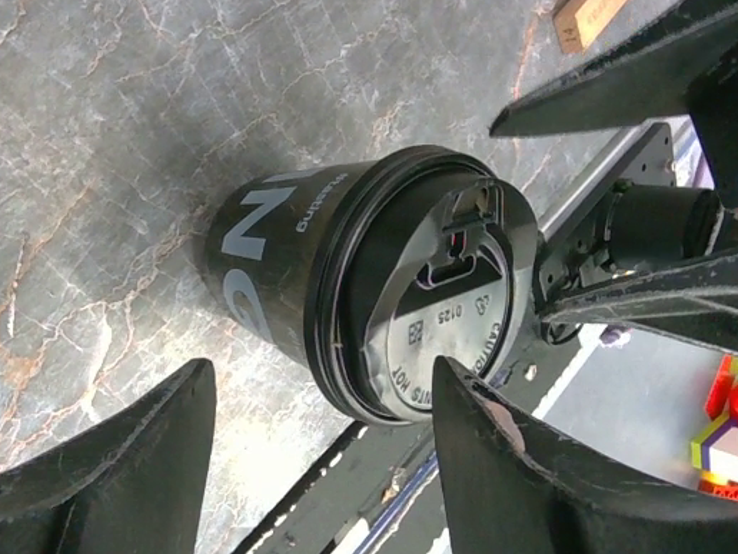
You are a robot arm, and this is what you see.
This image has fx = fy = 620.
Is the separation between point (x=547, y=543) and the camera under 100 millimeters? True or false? true
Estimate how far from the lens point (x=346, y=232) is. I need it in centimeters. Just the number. 16.7
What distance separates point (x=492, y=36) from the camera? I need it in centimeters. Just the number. 35.1
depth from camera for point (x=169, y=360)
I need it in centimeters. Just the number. 24.4
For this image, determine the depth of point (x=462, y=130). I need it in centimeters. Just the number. 34.6
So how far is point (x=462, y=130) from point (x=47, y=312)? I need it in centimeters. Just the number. 23.3
